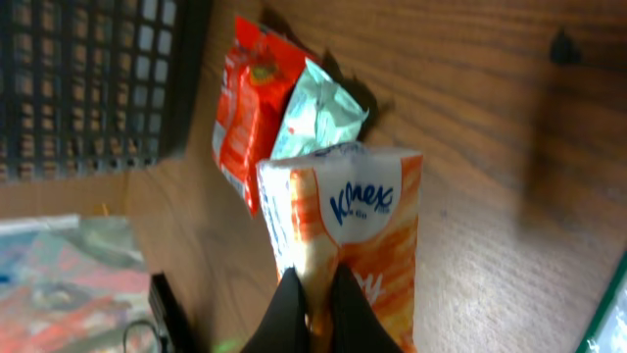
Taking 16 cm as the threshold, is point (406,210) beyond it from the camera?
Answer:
no
